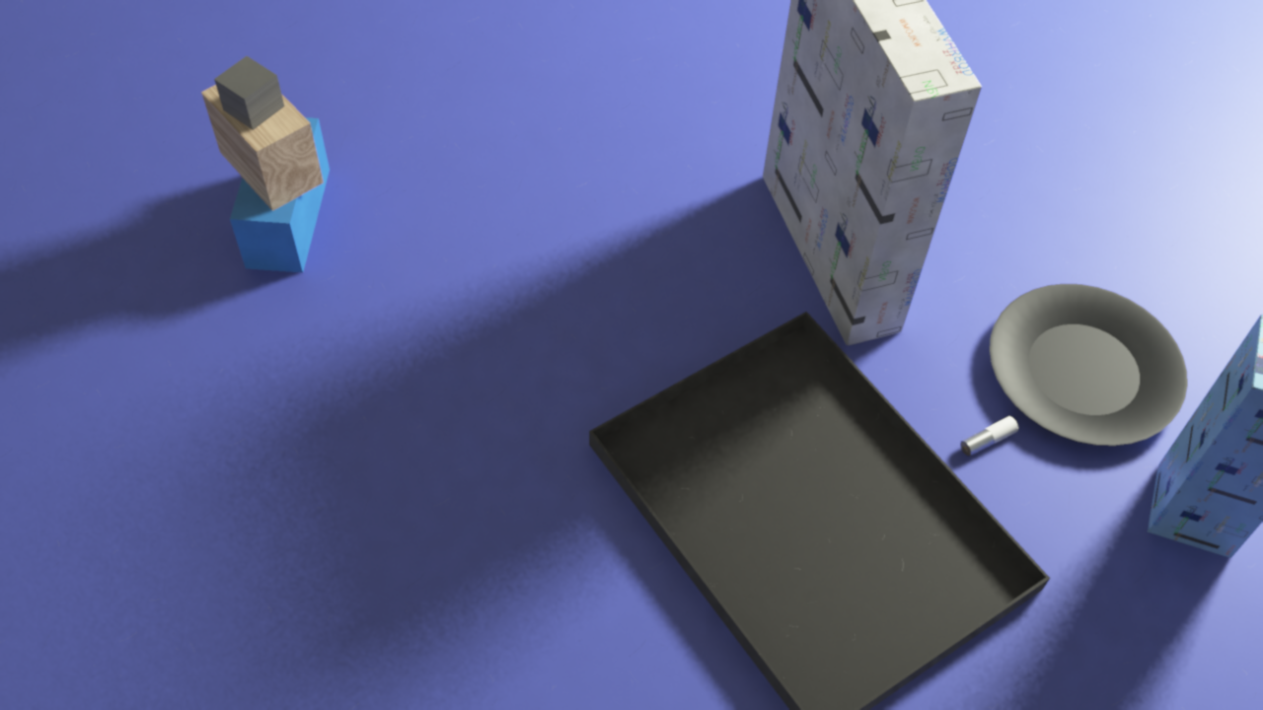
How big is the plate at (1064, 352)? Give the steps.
Physical size: about 16.9 cm
Endpoints: (996, 320), (1181, 407)
Size in pixels = sqrt((1181 - 996)^2 + (407 - 320)^2) = 204 px
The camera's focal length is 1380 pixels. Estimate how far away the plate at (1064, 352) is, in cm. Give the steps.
Distance = focal length * physical size / size in pixels = 1380 * 16.9 / 204 = 114.3 cm
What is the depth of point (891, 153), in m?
1.02
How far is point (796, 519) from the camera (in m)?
1.11
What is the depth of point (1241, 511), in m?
1.05
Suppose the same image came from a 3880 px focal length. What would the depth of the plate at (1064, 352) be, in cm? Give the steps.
Distance = focal length * physical size / size in pixels = 3880 * 16.9 / 204 = 321.4 cm
